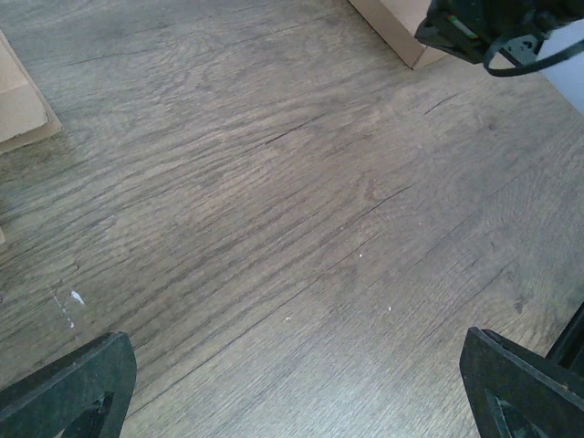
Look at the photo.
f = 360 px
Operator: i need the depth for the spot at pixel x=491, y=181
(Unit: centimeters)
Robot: 38.1 centimeters.
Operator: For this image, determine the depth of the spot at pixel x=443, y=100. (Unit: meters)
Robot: 0.411 meters.
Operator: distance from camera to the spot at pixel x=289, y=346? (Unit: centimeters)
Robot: 25.8 centimeters.
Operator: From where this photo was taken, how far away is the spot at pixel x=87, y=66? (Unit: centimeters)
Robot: 30.2 centimeters.
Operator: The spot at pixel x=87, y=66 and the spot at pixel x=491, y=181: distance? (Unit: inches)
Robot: 16.0 inches.
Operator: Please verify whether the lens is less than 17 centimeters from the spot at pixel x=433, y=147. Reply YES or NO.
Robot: NO.
